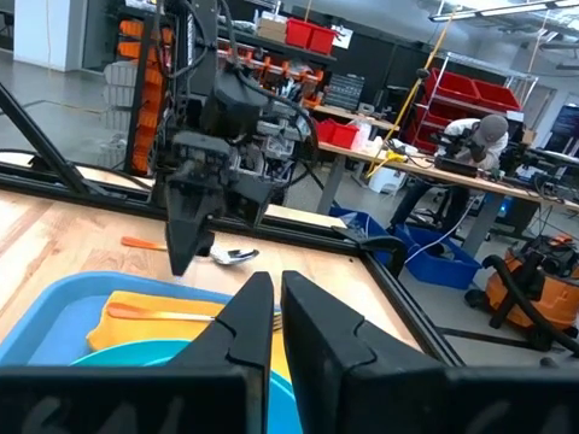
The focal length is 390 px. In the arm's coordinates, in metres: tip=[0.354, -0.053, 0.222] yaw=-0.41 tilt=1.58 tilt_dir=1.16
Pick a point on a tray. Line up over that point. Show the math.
Tray: pixel (45, 341)
Going straight down, the gripper lands: below the picture
Gap right in the picture ≈ -0.146 m
Gap up in the picture ≈ 0.209 m
Picture right, in the arm's axes = (cos(yaw), sin(yaw)) = (cos(-0.41), sin(-0.41)) = (0.917, -0.399)
Picture up, in the arm's axes = (-sin(yaw), cos(yaw)) = (0.399, 0.917)
Move = gap right · picture right + gap up · picture up = -0.146 · (0.917, -0.399) + 0.209 · (0.399, 0.917) = (-0.050, 0.250) m
Target = tip + move = (0.354, -0.053) + (-0.050, 0.250) = (0.304, 0.197) m
Distance to move = √((-0.050)² + 0.250²) = 0.255 m
Lined up already (within 0.02 m)? 0.255 ≥ 0.02, so no
